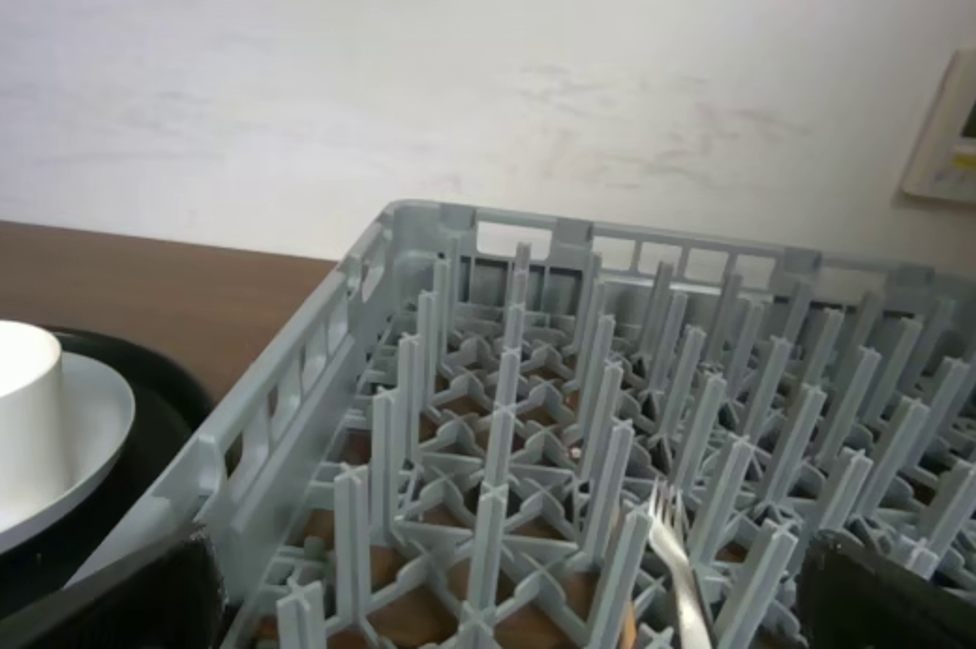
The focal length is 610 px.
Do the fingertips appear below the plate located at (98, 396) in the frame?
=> Yes.
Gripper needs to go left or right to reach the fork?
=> The fork is positioned to the gripper's right.
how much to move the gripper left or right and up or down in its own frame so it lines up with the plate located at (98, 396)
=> To center the plate located at (98, 396) on the tool axis, the gripper moves 249mm left and 113mm down.
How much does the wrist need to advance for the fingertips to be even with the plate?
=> Moving straight along its axis, the tool tip reaches the level of the plate after 242mm.
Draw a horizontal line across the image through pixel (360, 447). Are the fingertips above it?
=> No.
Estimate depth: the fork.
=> The depth of the fork is 304mm.
